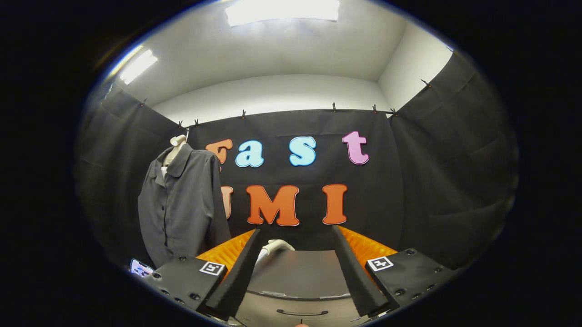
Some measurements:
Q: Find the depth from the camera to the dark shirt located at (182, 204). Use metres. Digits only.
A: 0.373
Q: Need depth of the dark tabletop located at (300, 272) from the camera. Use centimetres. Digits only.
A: 33.7
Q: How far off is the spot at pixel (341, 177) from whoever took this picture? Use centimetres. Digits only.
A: 101.6
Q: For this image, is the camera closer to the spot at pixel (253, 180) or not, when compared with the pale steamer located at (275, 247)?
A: No.
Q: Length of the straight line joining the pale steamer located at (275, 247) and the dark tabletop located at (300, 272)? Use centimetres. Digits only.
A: 13.3
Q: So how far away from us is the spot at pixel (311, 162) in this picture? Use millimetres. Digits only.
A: 1064
